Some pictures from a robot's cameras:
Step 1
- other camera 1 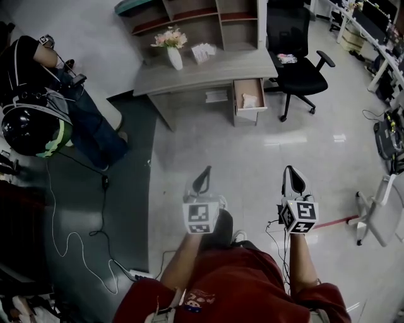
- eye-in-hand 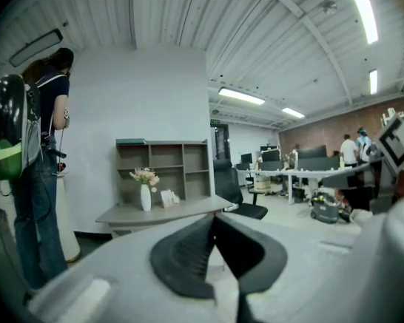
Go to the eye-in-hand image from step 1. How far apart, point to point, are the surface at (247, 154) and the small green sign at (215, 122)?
They're about 1.52 m apart.
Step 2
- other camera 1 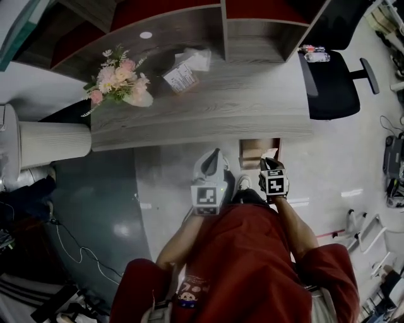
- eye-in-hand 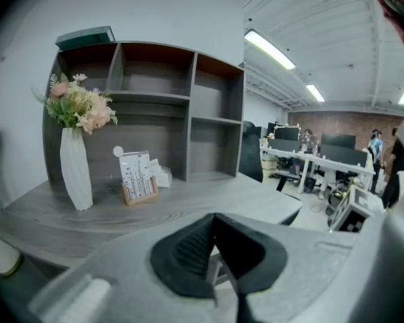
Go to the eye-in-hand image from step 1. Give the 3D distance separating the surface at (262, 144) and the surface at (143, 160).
About 4.74 m apart.
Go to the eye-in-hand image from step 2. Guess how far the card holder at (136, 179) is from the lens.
0.30 m or so.
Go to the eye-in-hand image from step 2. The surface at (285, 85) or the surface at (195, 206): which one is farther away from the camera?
I'd go with the surface at (285, 85).
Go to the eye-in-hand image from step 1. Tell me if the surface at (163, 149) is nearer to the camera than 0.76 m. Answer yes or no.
No
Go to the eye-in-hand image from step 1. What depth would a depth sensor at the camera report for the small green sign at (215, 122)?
3.53 m.
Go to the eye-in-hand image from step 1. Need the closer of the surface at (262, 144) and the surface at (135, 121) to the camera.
Pretty sure it's the surface at (135, 121).
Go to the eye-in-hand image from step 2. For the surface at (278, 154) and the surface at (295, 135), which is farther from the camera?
The surface at (278, 154) sits farther back.
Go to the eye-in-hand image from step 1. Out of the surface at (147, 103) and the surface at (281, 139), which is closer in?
The surface at (147, 103) is nearer the lens.
